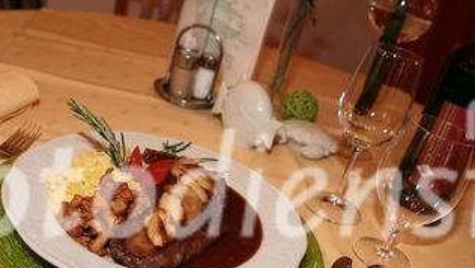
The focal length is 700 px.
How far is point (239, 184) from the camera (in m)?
0.759
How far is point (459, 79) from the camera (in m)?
0.831
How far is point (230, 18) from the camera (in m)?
1.025
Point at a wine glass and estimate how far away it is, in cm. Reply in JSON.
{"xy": [370, 116], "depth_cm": 83.1}
